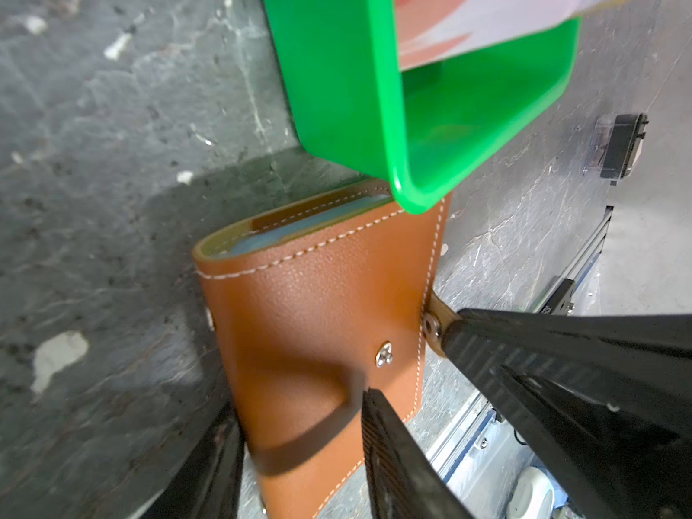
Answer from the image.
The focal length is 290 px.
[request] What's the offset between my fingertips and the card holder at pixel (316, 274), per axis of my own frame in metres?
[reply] right: 0.003, then up: 0.049, then back: 0.000
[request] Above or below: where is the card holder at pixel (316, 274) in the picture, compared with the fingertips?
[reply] Above
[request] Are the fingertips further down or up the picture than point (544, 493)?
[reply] Up
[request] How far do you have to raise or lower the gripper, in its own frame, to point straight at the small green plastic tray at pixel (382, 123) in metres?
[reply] up: 0.083
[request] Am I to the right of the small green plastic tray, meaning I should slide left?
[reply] Nope
